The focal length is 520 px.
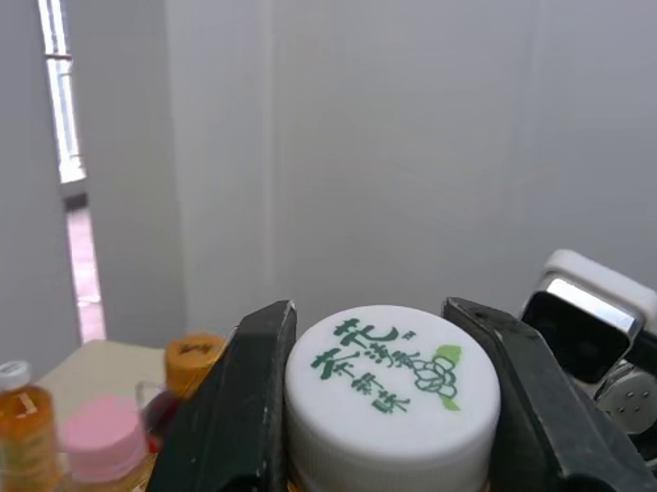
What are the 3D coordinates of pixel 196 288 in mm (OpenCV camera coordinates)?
(-249, 82, 980)

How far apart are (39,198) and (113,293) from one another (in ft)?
0.803

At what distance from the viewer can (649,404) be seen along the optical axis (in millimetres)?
256

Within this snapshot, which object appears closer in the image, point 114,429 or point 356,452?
point 356,452

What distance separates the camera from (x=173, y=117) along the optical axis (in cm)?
85.0

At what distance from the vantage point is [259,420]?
2.44 inches

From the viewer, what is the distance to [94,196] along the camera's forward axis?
943mm

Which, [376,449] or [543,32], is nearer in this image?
[376,449]

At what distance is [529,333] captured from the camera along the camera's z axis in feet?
0.261

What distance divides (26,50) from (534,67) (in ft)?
2.729

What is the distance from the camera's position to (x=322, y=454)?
0.220 feet

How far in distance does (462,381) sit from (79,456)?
17.0cm

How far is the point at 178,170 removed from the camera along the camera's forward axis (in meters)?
0.878

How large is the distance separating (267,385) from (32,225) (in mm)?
892

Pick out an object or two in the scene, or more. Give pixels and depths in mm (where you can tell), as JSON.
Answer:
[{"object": "window strip", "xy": [55, 96]}, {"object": "white cap", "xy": [391, 389], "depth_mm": 71}]

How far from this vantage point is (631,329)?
19.4 cm

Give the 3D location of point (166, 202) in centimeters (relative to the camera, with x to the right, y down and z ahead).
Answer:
(-28.1, -7.6, 90.1)

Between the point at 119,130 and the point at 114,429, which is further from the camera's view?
the point at 119,130
